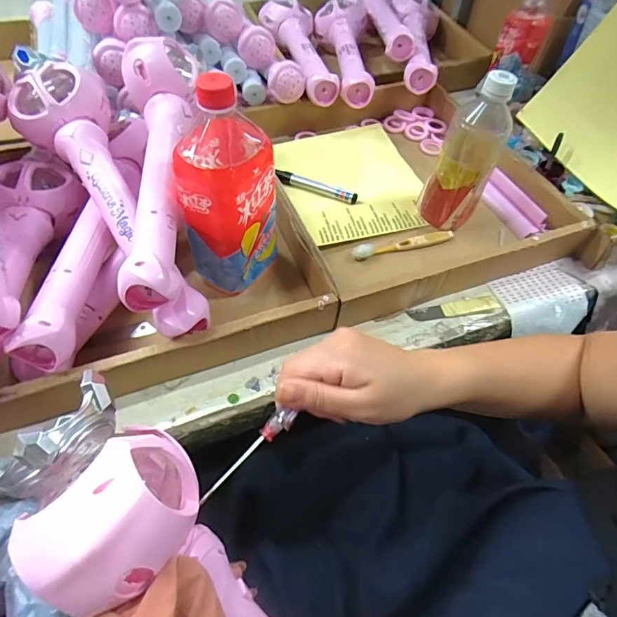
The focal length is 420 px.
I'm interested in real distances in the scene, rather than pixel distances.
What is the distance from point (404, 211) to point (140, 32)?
0.425m

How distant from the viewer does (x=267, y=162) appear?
0.391m

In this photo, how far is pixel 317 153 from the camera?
63.1cm

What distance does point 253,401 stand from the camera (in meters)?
0.417

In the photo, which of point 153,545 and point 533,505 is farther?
point 533,505

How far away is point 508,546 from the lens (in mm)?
265

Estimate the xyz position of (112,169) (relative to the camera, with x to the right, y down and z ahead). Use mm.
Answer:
(-202, -143, 432)

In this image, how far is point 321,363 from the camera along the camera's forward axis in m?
0.275

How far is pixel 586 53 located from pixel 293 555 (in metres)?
0.763

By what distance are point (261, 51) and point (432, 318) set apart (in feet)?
1.499

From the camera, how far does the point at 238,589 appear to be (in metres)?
0.250

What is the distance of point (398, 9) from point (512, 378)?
30.34 inches

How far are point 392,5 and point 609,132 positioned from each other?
0.461 meters

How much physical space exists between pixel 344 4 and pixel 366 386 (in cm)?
78.9

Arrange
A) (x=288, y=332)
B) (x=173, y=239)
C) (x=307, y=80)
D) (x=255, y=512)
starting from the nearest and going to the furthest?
(x=173, y=239) < (x=288, y=332) < (x=255, y=512) < (x=307, y=80)

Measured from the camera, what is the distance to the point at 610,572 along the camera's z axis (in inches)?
8.09

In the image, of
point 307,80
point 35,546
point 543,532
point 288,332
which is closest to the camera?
point 35,546

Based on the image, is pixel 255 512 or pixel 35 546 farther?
pixel 255 512

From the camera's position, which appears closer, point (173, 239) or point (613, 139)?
point (173, 239)

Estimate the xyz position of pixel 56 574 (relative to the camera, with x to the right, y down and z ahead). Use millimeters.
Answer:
(-106, 112, 179)

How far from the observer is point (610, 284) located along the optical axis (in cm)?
53.4

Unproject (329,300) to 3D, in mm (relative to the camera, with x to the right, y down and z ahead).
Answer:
(21, -9, 423)

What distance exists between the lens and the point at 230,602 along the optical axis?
243mm
